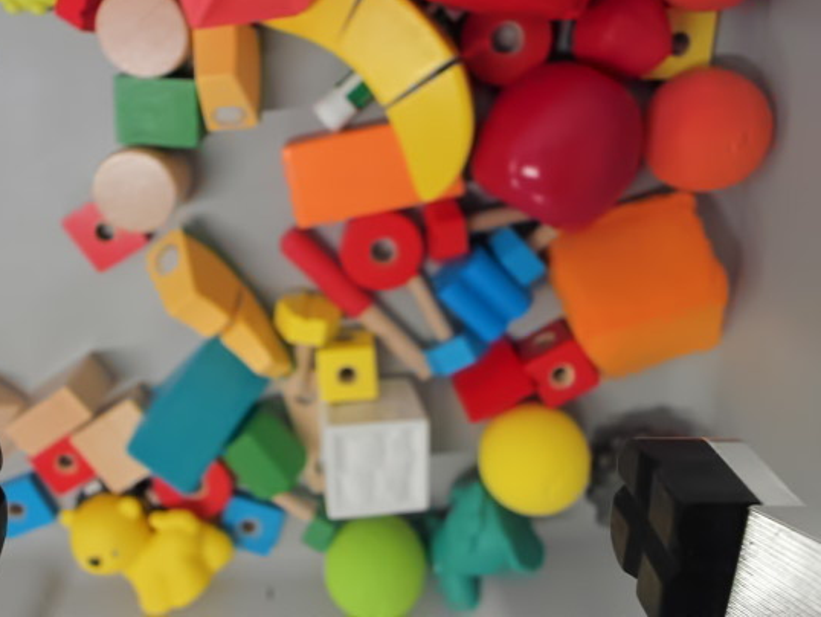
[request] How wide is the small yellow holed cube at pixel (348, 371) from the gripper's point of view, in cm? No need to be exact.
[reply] Around 3 centimeters
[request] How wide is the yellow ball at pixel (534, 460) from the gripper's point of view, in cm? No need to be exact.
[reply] Around 6 centimeters
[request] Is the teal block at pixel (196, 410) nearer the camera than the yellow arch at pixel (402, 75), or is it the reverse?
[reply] The yellow arch
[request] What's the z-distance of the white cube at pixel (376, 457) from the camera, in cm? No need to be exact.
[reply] Around 42 centimeters
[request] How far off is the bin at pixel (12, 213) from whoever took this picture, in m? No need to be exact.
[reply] Around 0.43 meters
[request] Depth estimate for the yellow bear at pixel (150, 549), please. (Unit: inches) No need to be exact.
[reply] Around 18 inches
